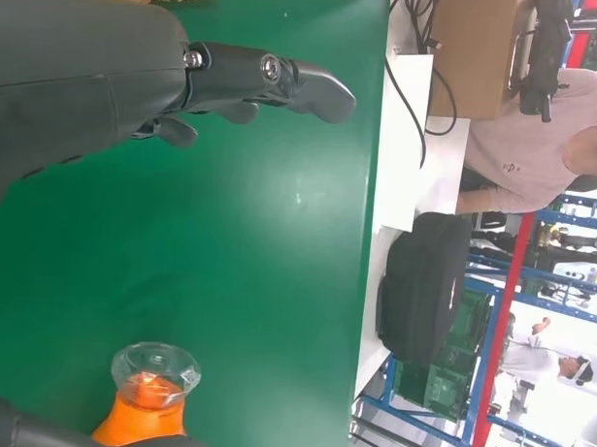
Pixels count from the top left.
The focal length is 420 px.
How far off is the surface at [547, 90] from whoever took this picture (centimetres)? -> It's 69.9 cm away.
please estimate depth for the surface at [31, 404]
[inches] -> Estimated at 9.4 in.
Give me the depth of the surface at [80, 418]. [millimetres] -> Maybe 268 mm.
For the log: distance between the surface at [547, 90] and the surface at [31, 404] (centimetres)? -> 78.4 cm
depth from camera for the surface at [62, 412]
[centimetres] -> Maybe 25.6 cm.
